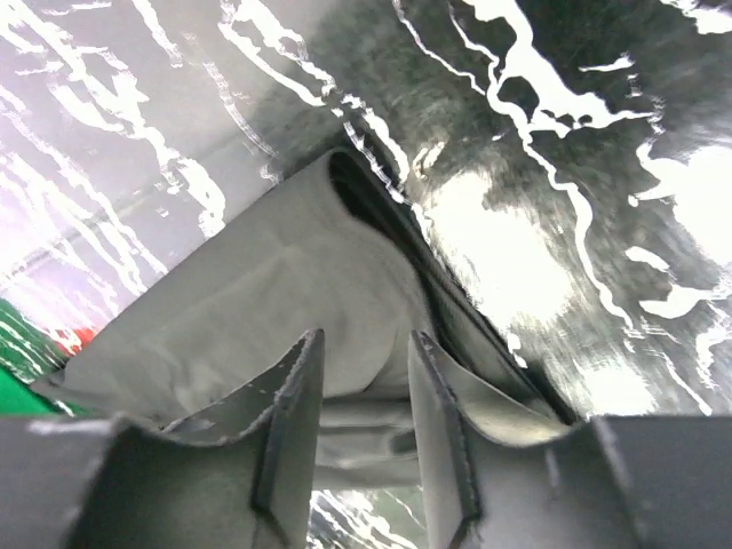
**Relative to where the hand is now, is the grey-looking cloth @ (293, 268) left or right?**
left

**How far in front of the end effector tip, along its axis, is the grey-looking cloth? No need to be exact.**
7 cm

